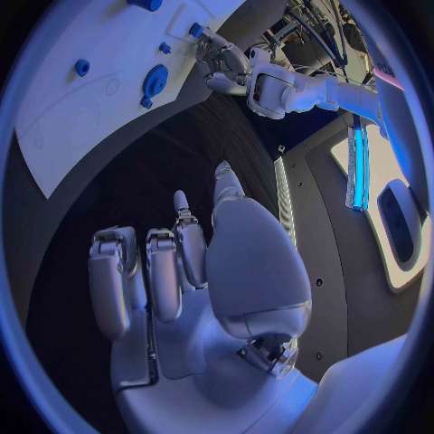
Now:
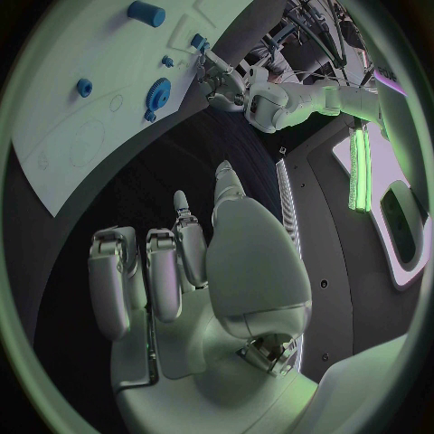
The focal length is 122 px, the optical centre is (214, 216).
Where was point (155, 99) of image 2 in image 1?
[152, 86]
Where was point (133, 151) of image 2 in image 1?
[129, 138]
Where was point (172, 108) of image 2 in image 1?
[169, 97]
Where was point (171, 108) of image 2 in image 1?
[168, 96]
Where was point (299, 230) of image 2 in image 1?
[296, 228]
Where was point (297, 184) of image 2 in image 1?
[294, 183]
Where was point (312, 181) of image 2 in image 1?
[310, 180]
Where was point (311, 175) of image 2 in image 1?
[309, 175]
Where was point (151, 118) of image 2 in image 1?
[147, 105]
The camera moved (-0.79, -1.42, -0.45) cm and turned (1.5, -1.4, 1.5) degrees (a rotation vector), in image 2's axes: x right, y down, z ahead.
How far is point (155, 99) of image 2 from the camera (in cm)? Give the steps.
Match in image 1: (152, 86)
Lens distortion: too large to triangulate
Estimated depth ~ 17.6 cm
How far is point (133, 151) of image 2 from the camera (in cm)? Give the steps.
Match in image 1: (129, 138)
Lens distortion: too large to triangulate
Estimated depth ~ 28.2 cm
